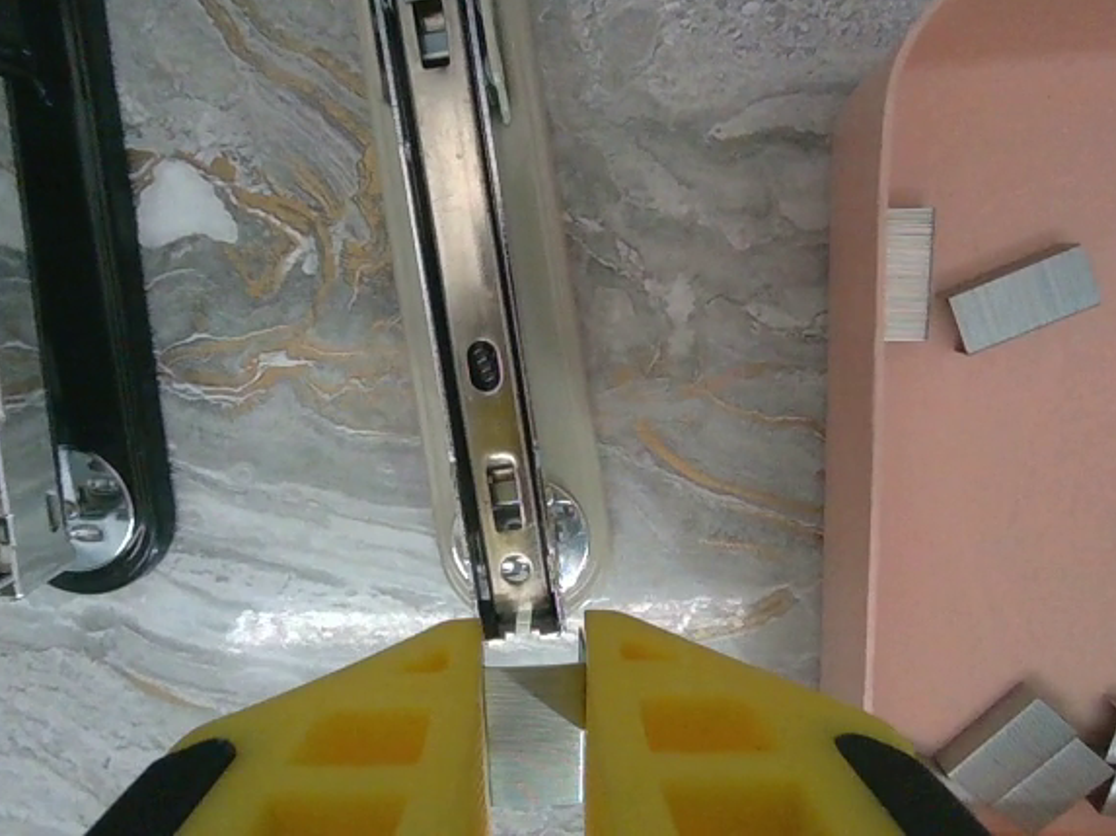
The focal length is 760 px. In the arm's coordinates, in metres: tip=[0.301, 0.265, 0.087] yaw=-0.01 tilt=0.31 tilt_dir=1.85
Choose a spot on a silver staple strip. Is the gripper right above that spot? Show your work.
Silver staple strip: at (534, 737)
Going straight down, the gripper lands at: (555, 536)
Error right in the image ≈ 0.000 m
Error up in the image ≈ -0.012 m
Image right, in the arm's axes = (cos(yaw), sin(yaw)) = (cos(-0.01), sin(-0.01)) = (1.000, -0.010)
Image up, in the arm's axes = (-sin(yaw), cos(yaw)) = (0.010, 1.000)
Move = error right * image right + error up * image up = 0.000 * (1.000, -0.010) + (-0.012) * (0.010, 1.000) = (0.000, -0.012) m
Goal = tip + move = (0.301, 0.265) + (0.000, -0.012) = (0.301, 0.253) m
Distance to move = sqrt(0.000^2 + (-0.012)^2) = 0.012 m
Lined up (within 0.02 m)? 0.012 < 0.02, so yes
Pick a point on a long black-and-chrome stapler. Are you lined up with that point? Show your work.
Long black-and-chrome stapler: at (88, 291)
Going straight down, the gripper lands at: (555, 536)
Error right in the image ≈ -0.094 m
Error up in the image ≈ 0.044 m
Image right, in the arm's axes = (cos(yaw), sin(yaw)) = (cos(-0.01), sin(-0.01)) = (1.000, -0.010)
Image up, in the arm's axes = (-sin(yaw), cos(yaw)) = (0.010, 1.000)
Move = error right * image right + error up * image up = -0.094 * (1.000, -0.010) + 0.044 * (0.010, 1.000) = (-0.094, 0.045) m
Goal = tip + move = (0.301, 0.265) + (-0.094, 0.045) = (0.207, 0.310) m
Distance to move = sqrt((-0.094)^2 + 0.045^2) = 0.104 m
Lined up (within 0.02 m)? 0.104 >= 0.02, so no
